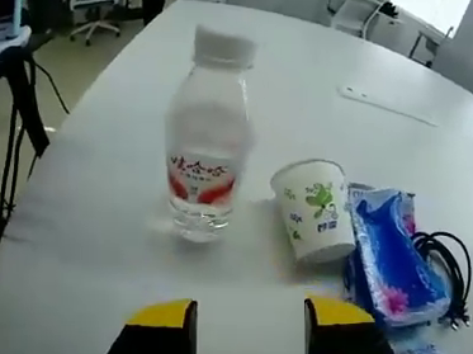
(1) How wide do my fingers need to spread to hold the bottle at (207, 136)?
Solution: Something like 5.1 cm.
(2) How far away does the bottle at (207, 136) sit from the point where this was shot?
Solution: The depth is 14.3 cm.
